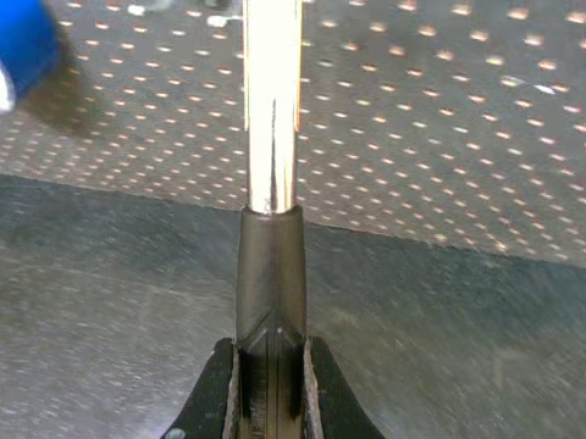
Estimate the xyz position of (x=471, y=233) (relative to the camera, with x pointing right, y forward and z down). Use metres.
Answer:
(0.155, 0.356, 0.012)

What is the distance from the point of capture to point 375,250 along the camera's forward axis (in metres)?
0.378

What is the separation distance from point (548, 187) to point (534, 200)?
0.65 inches

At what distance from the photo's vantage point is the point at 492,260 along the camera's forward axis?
1.217 feet

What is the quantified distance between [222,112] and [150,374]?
0.739ft

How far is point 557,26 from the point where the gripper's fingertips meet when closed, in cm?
20.8

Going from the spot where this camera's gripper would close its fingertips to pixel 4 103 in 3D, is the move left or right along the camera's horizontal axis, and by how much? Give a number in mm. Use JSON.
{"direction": "left", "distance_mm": 178}

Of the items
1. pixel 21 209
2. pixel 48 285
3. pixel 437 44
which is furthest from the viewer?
pixel 21 209

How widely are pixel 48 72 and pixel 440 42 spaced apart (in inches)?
10.65

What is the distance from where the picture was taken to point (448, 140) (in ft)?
0.895

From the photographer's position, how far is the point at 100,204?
1.345 ft

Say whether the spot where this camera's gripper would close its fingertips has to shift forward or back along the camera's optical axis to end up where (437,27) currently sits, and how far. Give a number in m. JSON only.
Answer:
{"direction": "forward", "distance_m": 0.112}

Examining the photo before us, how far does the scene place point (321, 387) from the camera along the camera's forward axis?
0.241 ft

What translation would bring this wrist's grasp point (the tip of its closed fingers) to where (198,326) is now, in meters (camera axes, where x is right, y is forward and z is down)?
(-0.078, 0.250, 0.063)

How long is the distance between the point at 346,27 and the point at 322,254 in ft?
0.688

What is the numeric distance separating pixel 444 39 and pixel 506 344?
0.825ft

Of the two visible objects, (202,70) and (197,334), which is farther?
(197,334)

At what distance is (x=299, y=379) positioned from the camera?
0.290ft

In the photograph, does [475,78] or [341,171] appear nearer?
[475,78]

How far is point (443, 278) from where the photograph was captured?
0.364 m

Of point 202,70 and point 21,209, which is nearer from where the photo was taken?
point 202,70

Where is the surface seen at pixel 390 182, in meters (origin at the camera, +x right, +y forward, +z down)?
(0.075, 0.319, -0.029)

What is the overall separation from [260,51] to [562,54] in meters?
0.207

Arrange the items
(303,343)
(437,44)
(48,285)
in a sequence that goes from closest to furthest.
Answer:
(303,343) → (437,44) → (48,285)

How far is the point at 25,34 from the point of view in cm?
22.9

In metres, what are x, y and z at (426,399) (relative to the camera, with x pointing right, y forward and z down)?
(0.105, 0.320, 0.142)

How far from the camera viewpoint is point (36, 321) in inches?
13.93
